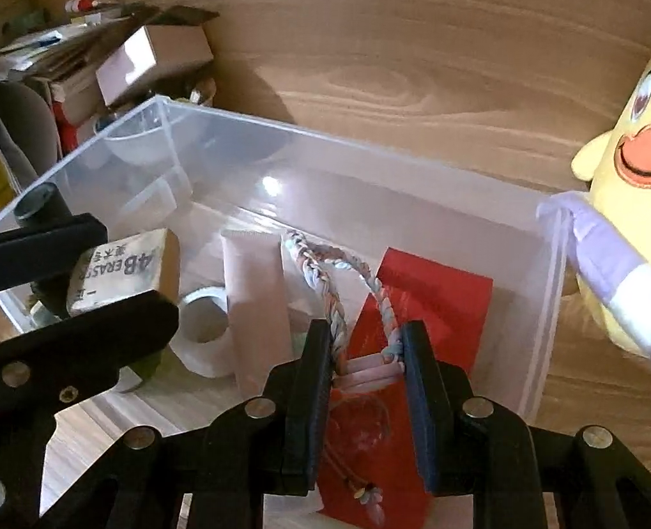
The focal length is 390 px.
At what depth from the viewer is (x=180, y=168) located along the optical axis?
0.881 ft

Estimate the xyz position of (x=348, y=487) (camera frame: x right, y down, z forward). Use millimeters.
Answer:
(7, 83, 129)

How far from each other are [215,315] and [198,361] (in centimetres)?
2.6

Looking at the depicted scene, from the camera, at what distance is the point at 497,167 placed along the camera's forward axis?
0.266m

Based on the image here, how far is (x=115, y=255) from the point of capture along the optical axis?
11.1 cm

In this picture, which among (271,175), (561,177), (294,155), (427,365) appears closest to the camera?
(427,365)

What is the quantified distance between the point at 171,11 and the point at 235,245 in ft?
0.643

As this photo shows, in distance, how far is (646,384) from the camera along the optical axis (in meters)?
0.152

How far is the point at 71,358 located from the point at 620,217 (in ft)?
0.631

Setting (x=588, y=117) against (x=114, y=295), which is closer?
(x=114, y=295)

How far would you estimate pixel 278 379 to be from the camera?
0.097 metres

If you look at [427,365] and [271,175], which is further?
[271,175]

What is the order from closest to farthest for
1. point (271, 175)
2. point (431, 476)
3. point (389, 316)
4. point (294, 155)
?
point (431, 476), point (389, 316), point (294, 155), point (271, 175)

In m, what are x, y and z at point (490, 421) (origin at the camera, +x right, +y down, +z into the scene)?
(0.033, 0.033, 0.073)

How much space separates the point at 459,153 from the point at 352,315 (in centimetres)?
15.5

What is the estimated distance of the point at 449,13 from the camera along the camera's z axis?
203 mm

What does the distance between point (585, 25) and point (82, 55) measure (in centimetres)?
36.0

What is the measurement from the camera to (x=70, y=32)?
0.690ft

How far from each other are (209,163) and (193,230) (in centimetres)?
4.6

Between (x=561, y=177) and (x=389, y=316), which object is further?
(x=561, y=177)

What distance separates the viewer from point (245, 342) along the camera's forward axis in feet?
0.543

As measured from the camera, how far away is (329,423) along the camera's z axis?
0.473ft

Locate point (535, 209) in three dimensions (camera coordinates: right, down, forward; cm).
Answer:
(9.0, -2.3, 15.2)
